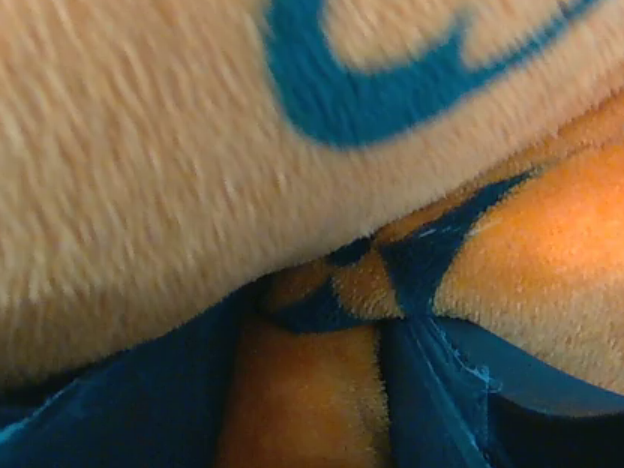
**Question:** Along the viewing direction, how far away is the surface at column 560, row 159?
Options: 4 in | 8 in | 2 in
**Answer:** 4 in

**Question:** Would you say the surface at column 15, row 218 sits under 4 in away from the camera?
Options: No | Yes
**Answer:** Yes

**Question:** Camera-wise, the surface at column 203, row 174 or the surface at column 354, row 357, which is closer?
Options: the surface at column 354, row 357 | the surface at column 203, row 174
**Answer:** the surface at column 203, row 174

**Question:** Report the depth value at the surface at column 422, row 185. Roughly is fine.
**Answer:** 4 in

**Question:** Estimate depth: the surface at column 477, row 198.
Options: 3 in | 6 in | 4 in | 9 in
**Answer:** 4 in

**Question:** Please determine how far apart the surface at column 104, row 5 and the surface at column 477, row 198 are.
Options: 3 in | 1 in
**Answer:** 3 in

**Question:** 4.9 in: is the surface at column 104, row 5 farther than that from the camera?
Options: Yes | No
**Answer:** No

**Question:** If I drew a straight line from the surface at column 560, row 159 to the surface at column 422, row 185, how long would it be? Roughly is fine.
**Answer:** 1 in

